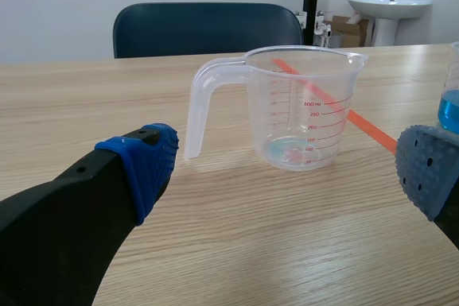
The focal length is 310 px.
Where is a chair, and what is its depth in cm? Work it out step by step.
Pixel: (207, 25)
Edges: (113, 31), (299, 22)
Span in pixels = √((299 − 113)² + (31 − 22)²) = 186 px
True span ≈ 42.7 cm
Depth = focal length × true span ÷ span in pixels = 310 × 42.7 ÷ 186 = 71.2 cm
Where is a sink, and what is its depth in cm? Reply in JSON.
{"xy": [390, 3], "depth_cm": 213.2}
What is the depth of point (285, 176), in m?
0.256
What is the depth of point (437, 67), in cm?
57.5
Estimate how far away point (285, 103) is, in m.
0.221
